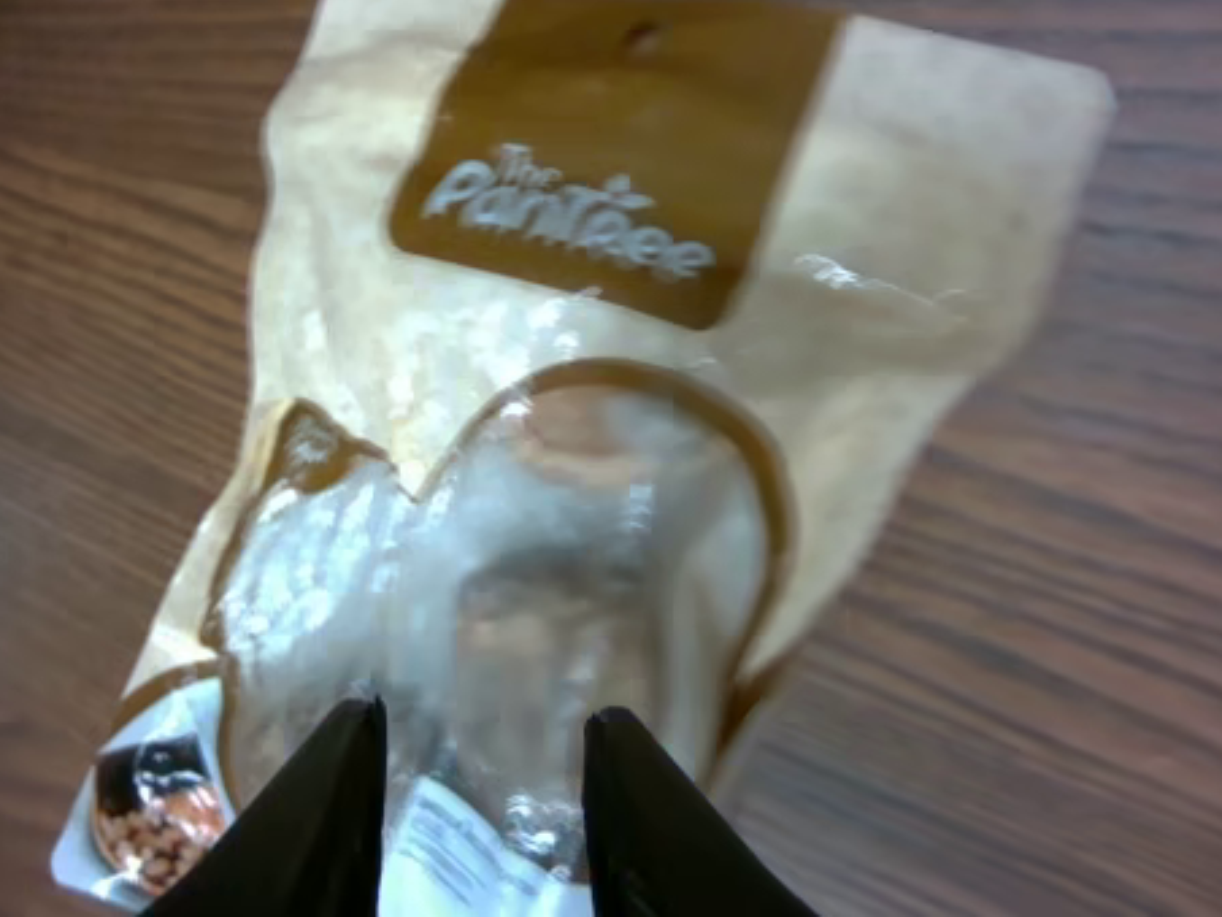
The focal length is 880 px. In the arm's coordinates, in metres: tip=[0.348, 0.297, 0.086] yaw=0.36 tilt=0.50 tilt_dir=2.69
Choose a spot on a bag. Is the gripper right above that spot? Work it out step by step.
Bag: pixel (666, 228)
Where the gripper would land: (634, 587)
Offset right in the image: about 0.004 m
Offset up in the image: about 0.066 m
Image right, in the arm's axes = (cos(yaw), sin(yaw)) = (cos(0.36), sin(0.36)) = (0.936, 0.352)
Image up, in the arm's axes = (-sin(yaw), cos(yaw)) = (-0.352, 0.936)
Move = offset right * image right + offset up * image up = 0.004 * (0.936, 0.352) + 0.066 * (-0.352, 0.936) = (-0.019, 0.063) m
Goal = tip + move = (0.348, 0.297) + (-0.019, 0.063) = (0.329, 0.360) m
Distance to move = sqrt((-0.019)^2 + 0.063^2) = 0.066 m
Lined up (within 0.02 m)? 0.066 >= 0.02, so no
